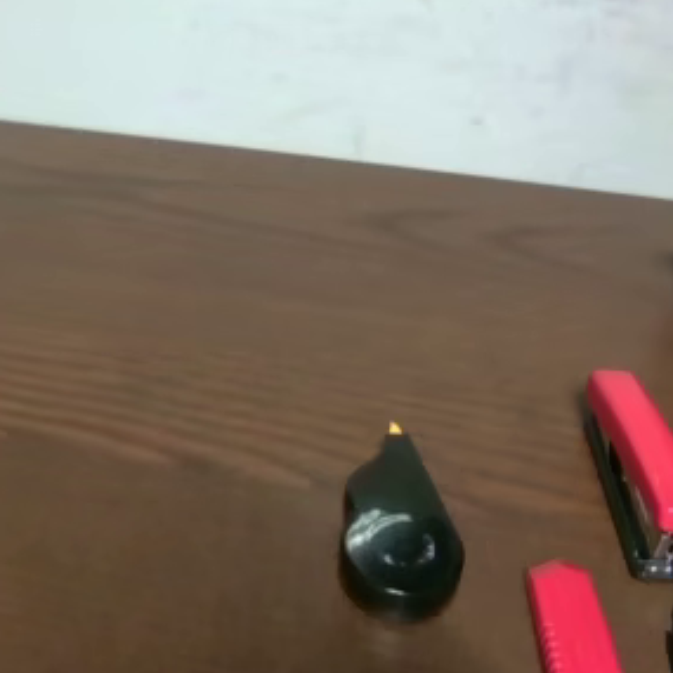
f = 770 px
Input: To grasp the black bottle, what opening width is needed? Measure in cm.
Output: roughly 4.2 cm
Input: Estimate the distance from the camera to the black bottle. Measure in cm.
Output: roughly 27.8 cm
